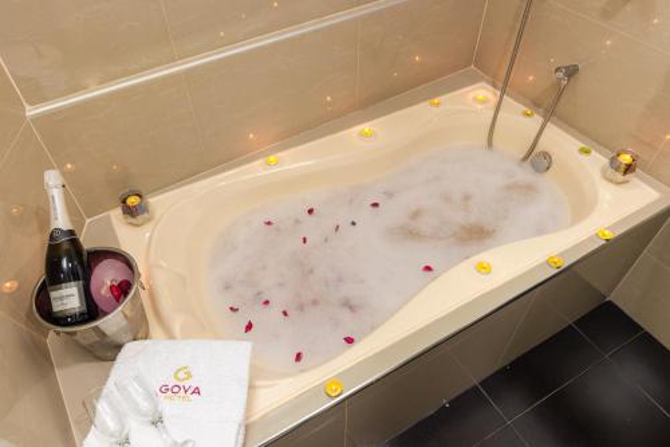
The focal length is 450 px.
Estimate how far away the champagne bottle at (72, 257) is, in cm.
90.1
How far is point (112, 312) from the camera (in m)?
0.925
